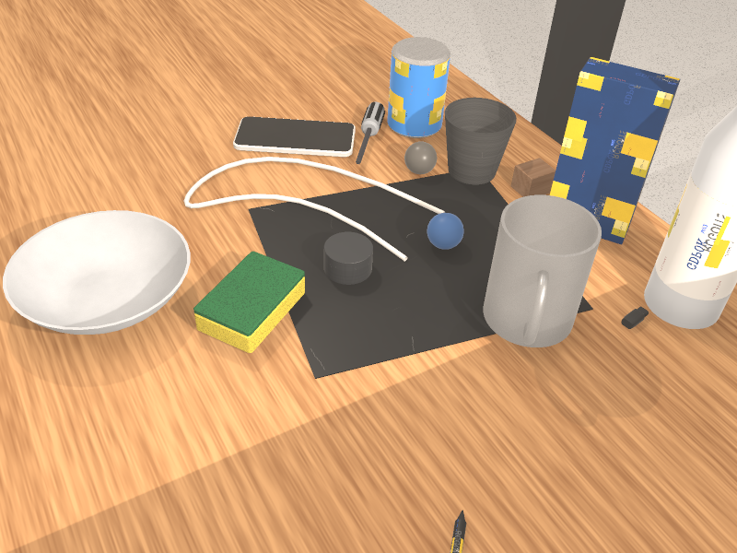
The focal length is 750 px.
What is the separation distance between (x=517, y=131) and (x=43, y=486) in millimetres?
721

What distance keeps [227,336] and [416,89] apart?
1.390 feet

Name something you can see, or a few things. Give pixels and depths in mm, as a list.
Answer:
- bowl (97, 272): 771 mm
- screwdriver (370, 125): 976 mm
- can (417, 87): 939 mm
- block (532, 178): 878 mm

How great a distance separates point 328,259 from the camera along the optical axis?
765 millimetres

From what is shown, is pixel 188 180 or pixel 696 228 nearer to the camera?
pixel 696 228

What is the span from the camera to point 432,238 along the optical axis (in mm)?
806

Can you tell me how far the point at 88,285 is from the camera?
75.6 centimetres

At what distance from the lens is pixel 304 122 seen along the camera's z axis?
99.6 centimetres

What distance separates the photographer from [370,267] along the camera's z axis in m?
0.78

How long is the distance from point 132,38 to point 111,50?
0.05 meters

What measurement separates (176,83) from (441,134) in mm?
390

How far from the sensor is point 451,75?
3.702 feet

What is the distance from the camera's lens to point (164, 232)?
0.77 meters

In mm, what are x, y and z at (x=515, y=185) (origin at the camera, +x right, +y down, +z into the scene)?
(178, -110, 909)

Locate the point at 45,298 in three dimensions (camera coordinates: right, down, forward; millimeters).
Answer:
(-314, 21, 731)

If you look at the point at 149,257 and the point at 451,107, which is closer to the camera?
the point at 149,257

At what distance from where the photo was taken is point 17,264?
72.5 centimetres
